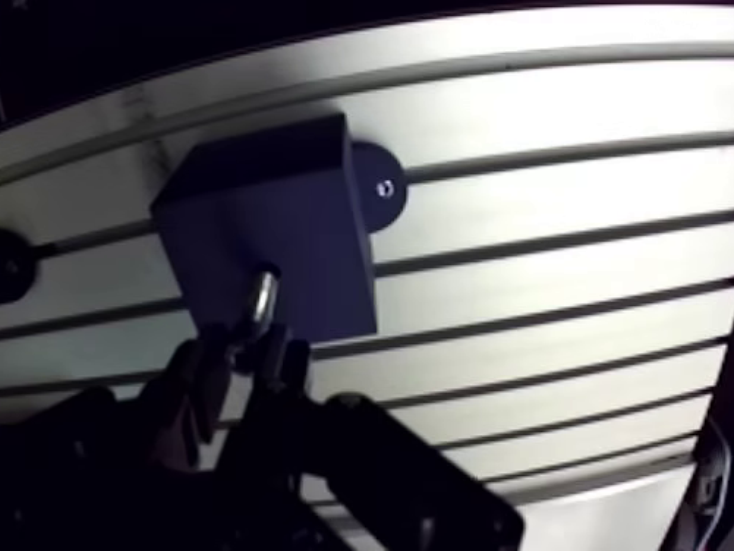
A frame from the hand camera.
Distance of the surface at column 353, row 522 from the lens?
1. 61.6 centimetres 2. 41.2 centimetres

2

Range to the surface at column 374, row 172?
1. 46.8 centimetres 2. 13.7 centimetres 3. 25.3 centimetres

3

The surface at column 115, row 324 — depth?
1. 20.1 centimetres 2. 13.0 centimetres 3. 31.2 centimetres

3

i need the depth for the surface at column 476, row 69
1. 50.8 centimetres 2. 24.7 centimetres

2

Could you work out the distance between the surface at column 476, row 69 and the surface at column 115, row 324?
1. 12.5 centimetres 2. 24.7 centimetres

2

Where along the depth axis is the surface at column 731, row 481, counting from the camera?
1. 913.9 centimetres 2. 324.3 centimetres 3. 544.4 centimetres 4. 193.2 centimetres

4

depth of the surface at column 125, row 383
1. 3.9 centimetres 2. 16.5 centimetres 3. 34.0 centimetres 4. 8.0 centimetres

3

Estimate, in the real 3D scene, the distance from the surface at column 374, row 172 to the surface at column 573, row 424.
1. 51.6 centimetres 2. 24.4 centimetres

2

